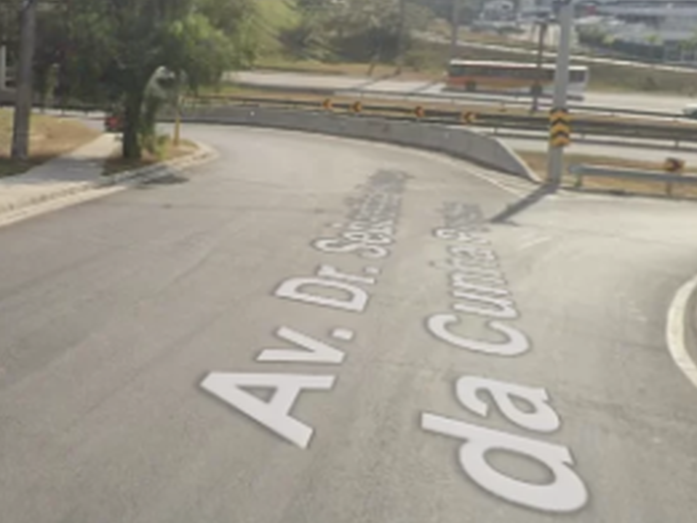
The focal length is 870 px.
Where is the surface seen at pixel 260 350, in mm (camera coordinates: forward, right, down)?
(7576, -756, 707)

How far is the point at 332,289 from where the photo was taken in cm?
1015

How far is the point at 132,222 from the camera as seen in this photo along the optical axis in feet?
47.5

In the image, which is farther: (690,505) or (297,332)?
(297,332)

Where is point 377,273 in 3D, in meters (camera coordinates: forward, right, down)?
(11.32, 0.35, 0.09)

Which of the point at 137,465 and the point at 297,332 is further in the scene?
the point at 297,332

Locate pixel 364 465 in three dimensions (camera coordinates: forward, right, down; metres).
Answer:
(5.48, 0.08, 1.17)

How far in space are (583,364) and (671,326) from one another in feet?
8.35

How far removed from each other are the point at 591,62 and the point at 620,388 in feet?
241

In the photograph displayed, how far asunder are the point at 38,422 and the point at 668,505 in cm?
382

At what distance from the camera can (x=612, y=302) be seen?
11.1m

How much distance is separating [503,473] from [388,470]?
0.71 metres

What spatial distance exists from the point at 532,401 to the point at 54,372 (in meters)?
3.61

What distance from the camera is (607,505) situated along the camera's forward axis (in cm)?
531

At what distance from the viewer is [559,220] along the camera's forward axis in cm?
1895

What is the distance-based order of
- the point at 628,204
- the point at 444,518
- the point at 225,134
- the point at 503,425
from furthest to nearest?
1. the point at 225,134
2. the point at 628,204
3. the point at 503,425
4. the point at 444,518

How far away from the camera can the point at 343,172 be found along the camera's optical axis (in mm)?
24996

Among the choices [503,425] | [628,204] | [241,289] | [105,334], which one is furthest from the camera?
[628,204]

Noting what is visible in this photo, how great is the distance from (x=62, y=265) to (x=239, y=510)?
264 inches

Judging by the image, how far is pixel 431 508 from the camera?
501 cm

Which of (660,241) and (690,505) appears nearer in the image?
(690,505)

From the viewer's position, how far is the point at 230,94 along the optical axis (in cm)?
5687

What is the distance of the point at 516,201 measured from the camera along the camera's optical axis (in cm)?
2164
